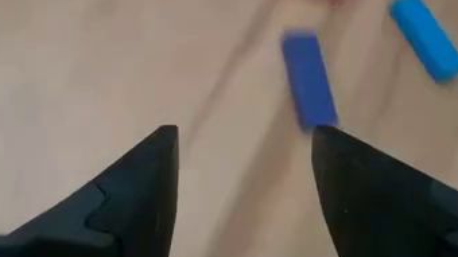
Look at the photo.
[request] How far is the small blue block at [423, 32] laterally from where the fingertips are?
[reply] right by 17.3 cm
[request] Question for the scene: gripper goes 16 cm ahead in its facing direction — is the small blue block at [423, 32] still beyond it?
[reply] yes
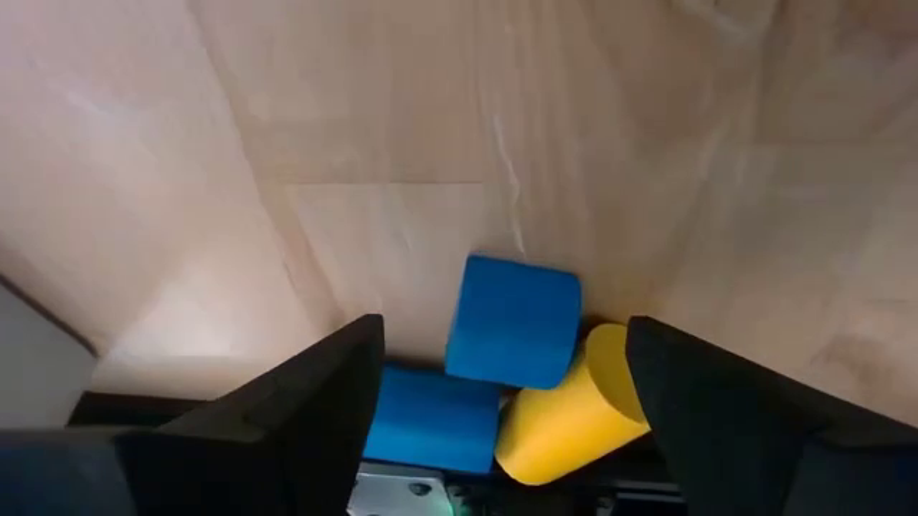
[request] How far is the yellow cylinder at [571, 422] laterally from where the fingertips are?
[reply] right by 2.0 cm
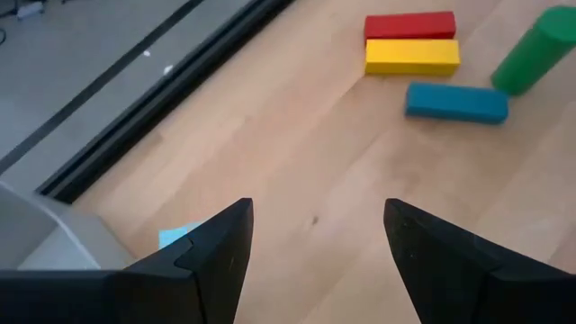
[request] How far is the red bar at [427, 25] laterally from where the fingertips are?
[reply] right by 10.9 cm
